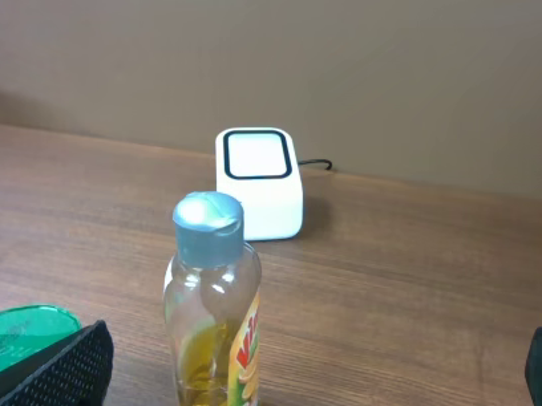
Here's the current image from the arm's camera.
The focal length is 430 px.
> How far away from the viewer does the spot at pixel 338,331 sit? Give it in centimetres.
35.1 cm
> At what distance from the camera does the spot at pixel 120,405 appear? Give it in centimetres.
29.5 cm
> So how far away from us is the spot at pixel 477,226 in this picture? Give it in centimetres.
49.8 cm
> So which is further, the spot at pixel 183,346 or the spot at pixel 109,204?
the spot at pixel 109,204
> How far from the camera would you say the spot at pixel 397,341 is? Give it in centimetres.
34.0 cm
> From the viewpoint of this shot, is the spot at pixel 282,159 under 30 cm away?
no
> Find the distance between the spot at pixel 477,226 and the spot at pixel 120,405. Give it in centimetres.
41.5 cm
